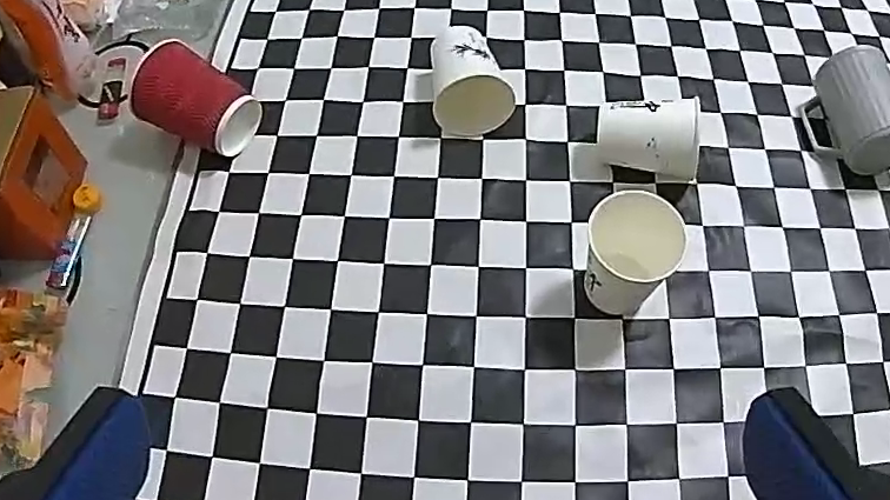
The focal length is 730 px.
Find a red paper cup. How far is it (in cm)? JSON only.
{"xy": [178, 92], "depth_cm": 61.3}
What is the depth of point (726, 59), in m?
0.70
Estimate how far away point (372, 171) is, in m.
0.64
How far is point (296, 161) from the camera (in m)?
0.65
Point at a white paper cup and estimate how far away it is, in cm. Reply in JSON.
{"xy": [636, 235], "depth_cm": 49.5}
